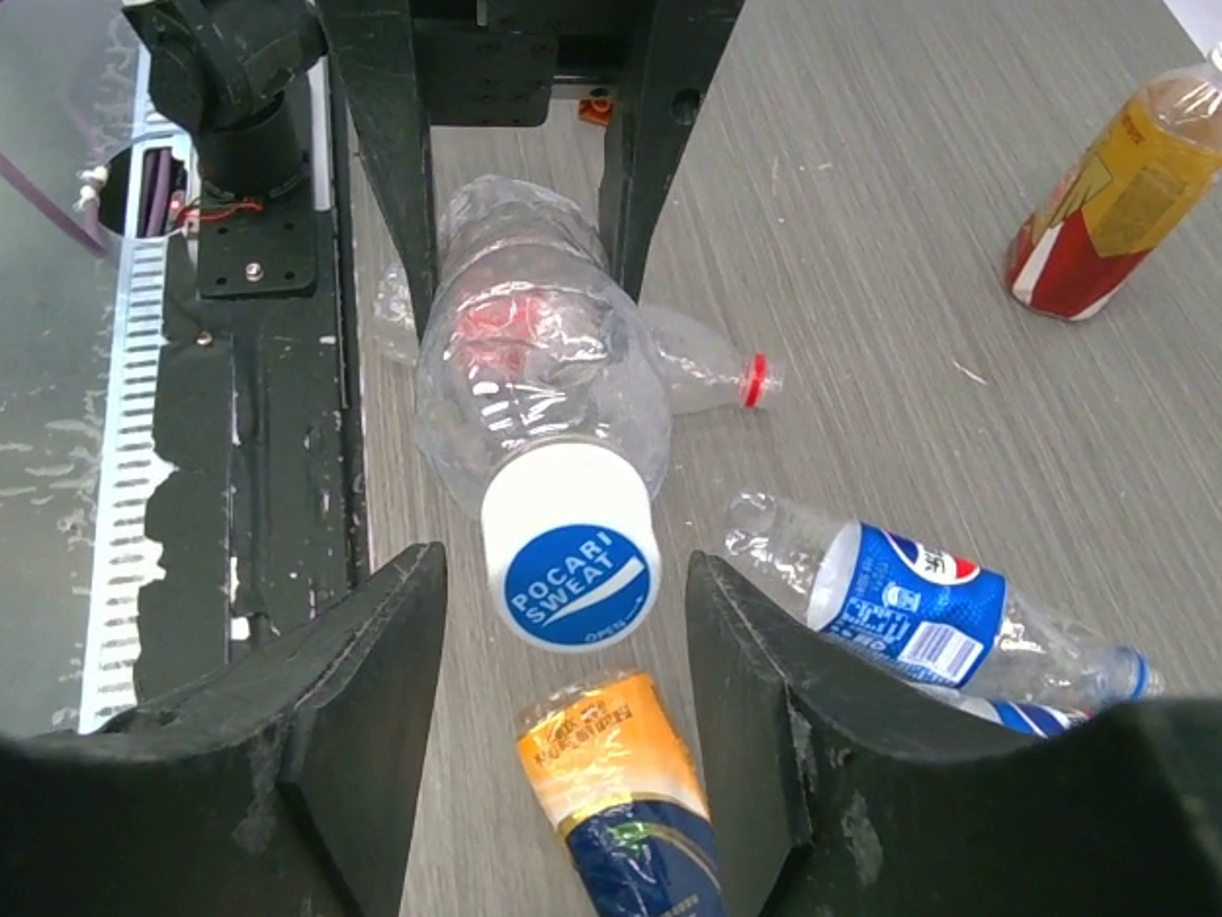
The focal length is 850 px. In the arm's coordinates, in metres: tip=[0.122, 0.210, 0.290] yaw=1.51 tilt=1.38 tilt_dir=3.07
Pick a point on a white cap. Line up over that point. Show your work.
White cap: pixel (569, 542)
Spot straight below the gripper: (560, 567)
Offset right in the image ≈ 0.000 m
Offset up in the image ≈ -0.002 m
Image right, in the arm's axes = (cos(yaw), sin(yaw)) = (cos(1.51), sin(1.51)) = (0.061, 0.998)
Image up, in the arm's axes = (-sin(yaw), cos(yaw)) = (-0.998, 0.061)
Move = offset right × image right + offset up × image up = 0.000 × (0.061, 0.998) + (-0.002) × (-0.998, 0.061) = (0.002, 0.000) m
Goal = tip + move = (0.122, 0.210) + (0.002, 0.000) = (0.124, 0.210) m
Length of the move = √(0.002² + 0.000²) = 0.002 m
Already lined up (within 0.02 m)? 0.002 < 0.02, so yes
